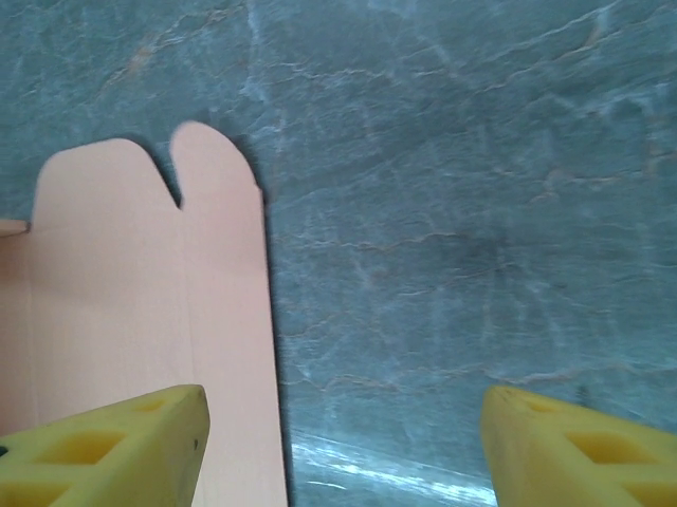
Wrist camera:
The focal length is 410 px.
### The spot at pixel (x=138, y=446) — depth? Report lengths in mm. Return JSON.
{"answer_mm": 65}

### depth from camera for the spot at pixel (x=473, y=135)
Report lengths in mm. Return JSON.
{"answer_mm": 154}

### Depth to the spot at pixel (x=464, y=331), please. Report lengths in mm. Return JSON.
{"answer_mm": 154}

### How far back from the lens is the spot at pixel (x=255, y=105)? Report lengths in mm. Return JSON.
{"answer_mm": 181}

### which is deeper the spot at pixel (x=507, y=473) or the spot at pixel (x=524, y=329)
Return JSON.
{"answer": "spot at pixel (x=524, y=329)"}

### What distance separates the spot at pixel (x=138, y=446) from the spot at pixel (x=473, y=135)? Report lengths in mm. Return JSON.
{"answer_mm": 141}

### Range to the spot at pixel (x=105, y=62)? Report lengths in mm. Return JSON.
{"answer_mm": 206}

